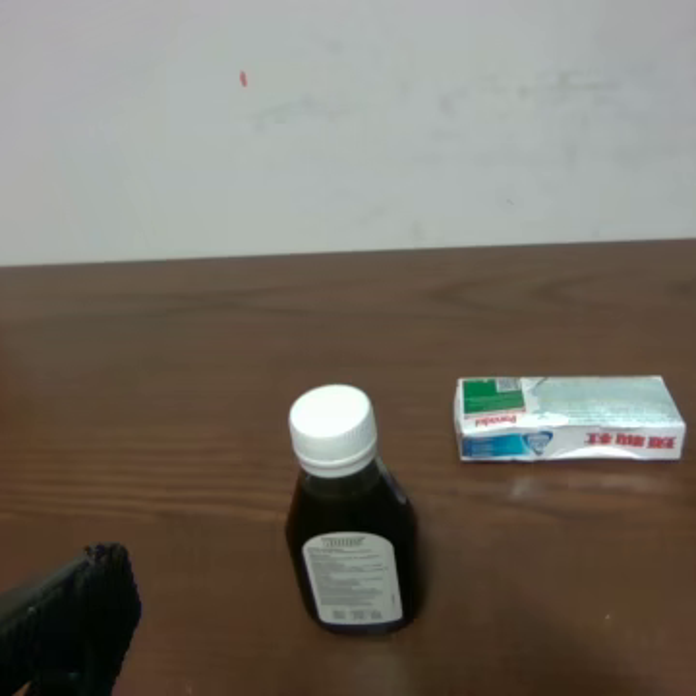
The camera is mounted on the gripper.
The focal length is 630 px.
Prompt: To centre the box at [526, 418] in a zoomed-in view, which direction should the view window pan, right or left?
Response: Right.

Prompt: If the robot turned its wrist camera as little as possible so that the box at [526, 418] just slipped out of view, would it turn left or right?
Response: Left.

